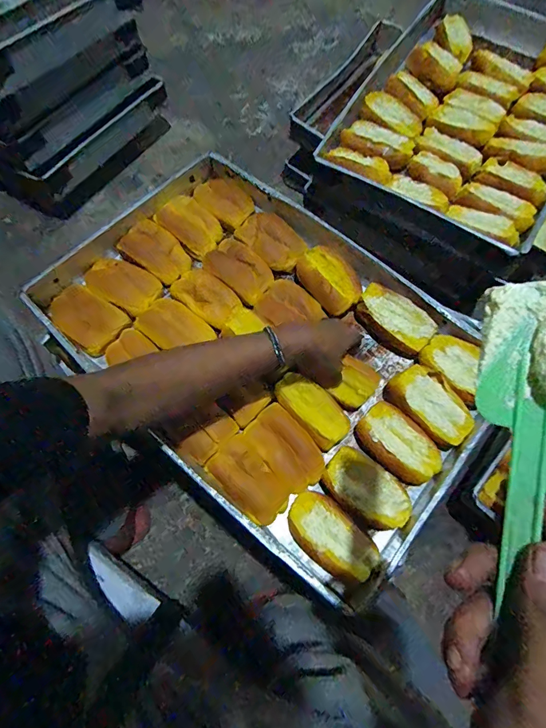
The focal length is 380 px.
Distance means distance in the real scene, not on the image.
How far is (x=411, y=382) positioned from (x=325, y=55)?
119.6cm

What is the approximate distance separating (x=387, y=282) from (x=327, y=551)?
397mm

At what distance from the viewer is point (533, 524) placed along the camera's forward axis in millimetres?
169

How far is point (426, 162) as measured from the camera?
0.717 m

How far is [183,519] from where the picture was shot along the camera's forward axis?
691 millimetres

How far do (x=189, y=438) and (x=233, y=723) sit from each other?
0.284 meters

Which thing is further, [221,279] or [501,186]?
[501,186]

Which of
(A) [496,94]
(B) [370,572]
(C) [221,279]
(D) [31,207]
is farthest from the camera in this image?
(D) [31,207]

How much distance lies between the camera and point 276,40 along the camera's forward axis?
1.245 metres

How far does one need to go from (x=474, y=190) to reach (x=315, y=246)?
324mm

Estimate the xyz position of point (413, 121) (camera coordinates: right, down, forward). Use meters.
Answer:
(0.280, -0.484, 0.765)

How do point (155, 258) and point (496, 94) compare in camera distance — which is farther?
point (496, 94)

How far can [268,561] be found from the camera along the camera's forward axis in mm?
660

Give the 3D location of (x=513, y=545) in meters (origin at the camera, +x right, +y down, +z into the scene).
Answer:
(0.108, 0.081, 0.171)

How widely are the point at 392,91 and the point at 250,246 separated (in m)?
0.482

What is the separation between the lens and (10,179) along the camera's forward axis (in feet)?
2.764

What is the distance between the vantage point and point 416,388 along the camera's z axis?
0.529 meters

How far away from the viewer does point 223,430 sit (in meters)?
0.512

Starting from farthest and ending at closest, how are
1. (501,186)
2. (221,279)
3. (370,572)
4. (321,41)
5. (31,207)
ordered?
(321,41) > (31,207) > (501,186) > (221,279) > (370,572)

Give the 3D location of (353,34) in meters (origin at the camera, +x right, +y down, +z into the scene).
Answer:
(0.257, -1.054, 1.225)

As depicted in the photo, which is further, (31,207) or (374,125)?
(31,207)

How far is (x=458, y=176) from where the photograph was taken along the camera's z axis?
70.0 centimetres

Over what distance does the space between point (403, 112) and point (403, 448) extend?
67.3 centimetres
